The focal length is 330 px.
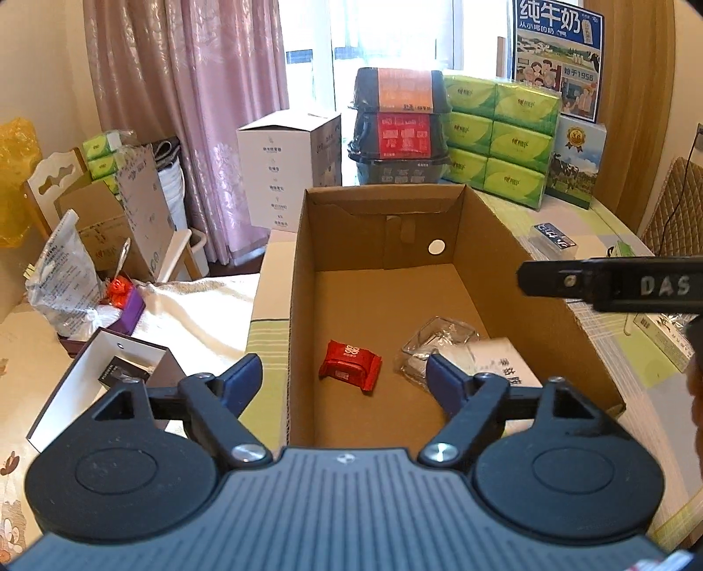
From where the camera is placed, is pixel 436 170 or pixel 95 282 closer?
pixel 436 170

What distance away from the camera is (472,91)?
0.553m

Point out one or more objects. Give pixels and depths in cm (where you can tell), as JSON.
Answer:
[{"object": "red snack packet", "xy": [350, 364], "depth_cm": 31.0}, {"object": "white medicine box", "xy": [505, 364]}, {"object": "clear plastic tray", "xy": [439, 347]}, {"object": "open cardboard box", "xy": [378, 281], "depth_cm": 44.5}]

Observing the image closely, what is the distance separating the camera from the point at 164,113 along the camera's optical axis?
125.0 cm

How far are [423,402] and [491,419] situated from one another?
0.805 ft

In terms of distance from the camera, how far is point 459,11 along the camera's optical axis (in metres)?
1.112

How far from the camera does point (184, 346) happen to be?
704mm

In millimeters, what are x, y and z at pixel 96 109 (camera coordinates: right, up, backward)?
(-1329, 903, -1181)

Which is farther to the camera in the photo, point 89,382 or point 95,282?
point 95,282

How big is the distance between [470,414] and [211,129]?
1.592 metres

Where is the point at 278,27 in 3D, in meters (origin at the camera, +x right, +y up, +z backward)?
(-0.281, 1.063, -1.060)

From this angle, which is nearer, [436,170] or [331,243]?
[331,243]

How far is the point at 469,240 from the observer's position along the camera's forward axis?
0.399 metres

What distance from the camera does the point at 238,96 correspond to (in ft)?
4.241

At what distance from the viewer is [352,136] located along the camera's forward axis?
0.596 meters

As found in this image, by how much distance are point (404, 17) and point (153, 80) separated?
127.4cm

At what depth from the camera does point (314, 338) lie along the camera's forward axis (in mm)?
369

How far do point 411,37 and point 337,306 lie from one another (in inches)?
62.79
